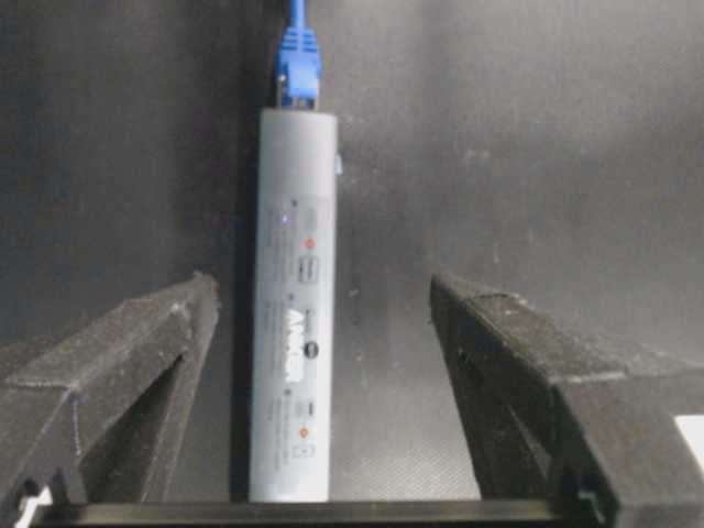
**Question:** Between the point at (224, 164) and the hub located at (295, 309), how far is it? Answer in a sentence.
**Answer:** A straight line from the hub located at (295, 309) to the point at (224, 164) would be 0.045m long.

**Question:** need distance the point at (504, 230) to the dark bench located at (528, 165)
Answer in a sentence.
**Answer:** The distance separating the point at (504, 230) and the dark bench located at (528, 165) is roughly 0.020m.

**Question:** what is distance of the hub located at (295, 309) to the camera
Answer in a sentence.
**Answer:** In this image, the depth of the hub located at (295, 309) is roughly 0.180m.

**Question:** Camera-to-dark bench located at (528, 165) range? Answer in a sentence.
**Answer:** Looking through the camera, the dark bench located at (528, 165) is about 0.201m away.

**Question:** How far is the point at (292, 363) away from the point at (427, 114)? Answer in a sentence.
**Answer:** As the crow flies, the point at (292, 363) to the point at (427, 114) is 0.080m.

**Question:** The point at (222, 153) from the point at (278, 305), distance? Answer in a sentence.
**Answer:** Measured point to point, the point at (222, 153) and the point at (278, 305) are 0.045m apart.

